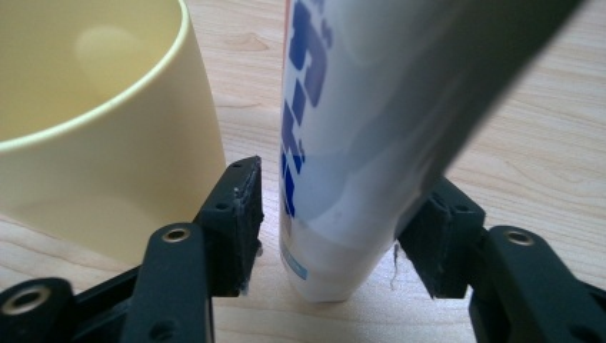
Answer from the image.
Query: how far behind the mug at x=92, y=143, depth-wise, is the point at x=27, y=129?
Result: 2.0 inches farther.
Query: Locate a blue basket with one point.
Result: I don't see a blue basket.
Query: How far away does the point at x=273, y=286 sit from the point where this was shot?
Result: It's roughly 5.8 inches from the lens.
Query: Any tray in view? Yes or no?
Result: no
